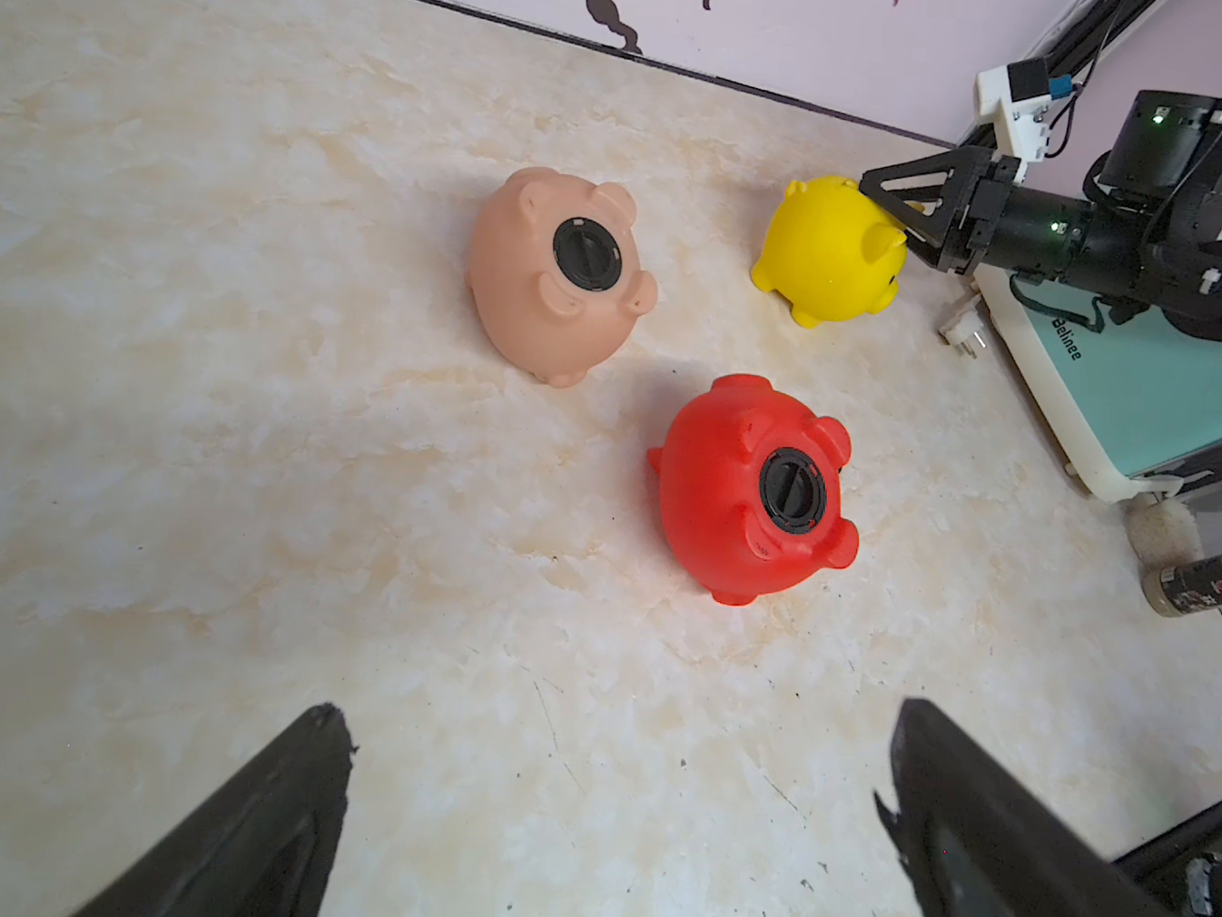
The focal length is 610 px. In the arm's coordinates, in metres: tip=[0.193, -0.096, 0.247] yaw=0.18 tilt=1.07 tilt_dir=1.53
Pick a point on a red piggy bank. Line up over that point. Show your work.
Red piggy bank: at (749, 460)
Where the gripper would land: (429, 783)
Error right in the picture ≈ 0.131 m
Error up in the picture ≈ 0.134 m
Picture right, in the arm's axes = (cos(yaw), sin(yaw)) = (cos(0.18), sin(0.18)) = (0.984, 0.179)
Picture up, in the arm's axes = (-sin(yaw), cos(yaw)) = (-0.179, 0.984)
Move = error right * picture right + error up * picture up = 0.131 * (0.984, 0.179) + 0.134 * (-0.179, 0.984) = (0.105, 0.155) m
Goal = tip + move = (0.193, -0.096) + (0.105, 0.155) = (0.298, 0.059) m
Length of the move = sqrt(0.105^2 + 0.155^2) = 0.187 m
Already lined up (within 0.02 m)? 0.187 >= 0.02, so no
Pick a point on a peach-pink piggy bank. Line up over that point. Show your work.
Peach-pink piggy bank: at (562, 287)
Where the gripper would land: (429, 783)
Error right in the picture ≈ 0.027 m
Error up in the picture ≈ 0.215 m
Picture right, in the arm's axes = (cos(yaw), sin(yaw)) = (cos(0.18), sin(0.18)) = (0.984, 0.179)
Picture up, in the arm's axes = (-sin(yaw), cos(yaw)) = (-0.179, 0.984)
Move = error right * picture right + error up * picture up = 0.027 * (0.984, 0.179) + 0.215 * (-0.179, 0.984) = (-0.012, 0.216) m
Goal = tip + move = (0.193, -0.096) + (-0.012, 0.216) = (0.181, 0.120) m
Length of the move = sqrt((-0.012)^2 + 0.216^2) = 0.216 m
Already lined up (within 0.02 m)? 0.216 >= 0.02, so no
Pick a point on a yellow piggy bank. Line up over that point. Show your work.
Yellow piggy bank: at (834, 241)
Where the gripper would land: (429, 783)
Error right in the picture ≈ 0.241 m
Error up in the picture ≈ 0.331 m
Picture right, in the arm's axes = (cos(yaw), sin(yaw)) = (cos(0.18), sin(0.18)) = (0.984, 0.179)
Picture up, in the arm's axes = (-sin(yaw), cos(yaw)) = (-0.179, 0.984)
Move = error right * picture right + error up * picture up = 0.241 * (0.984, 0.179) + 0.331 * (-0.179, 0.984) = (0.178, 0.369) m
Goal = tip + move = (0.193, -0.096) + (0.178, 0.369) = (0.371, 0.273) m
Length of the move = sqrt(0.178^2 + 0.369^2) = 0.410 m
Already lined up (within 0.02 m)? 0.410 >= 0.02, so no
